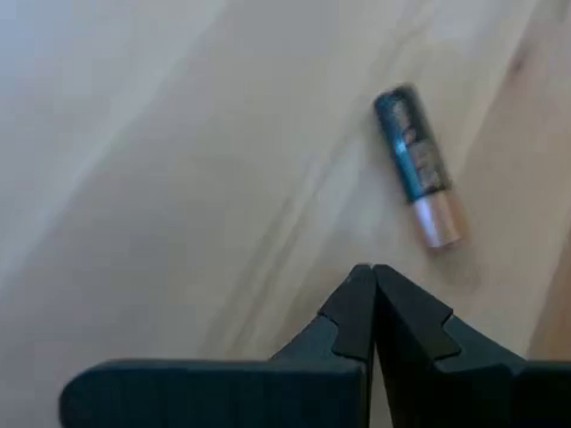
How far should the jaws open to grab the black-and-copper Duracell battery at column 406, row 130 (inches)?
Approx. 0.5 inches

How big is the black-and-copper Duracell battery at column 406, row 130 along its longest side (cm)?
Approx. 5.0 centimeters

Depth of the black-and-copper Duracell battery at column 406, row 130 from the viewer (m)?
Approx. 0.116 meters

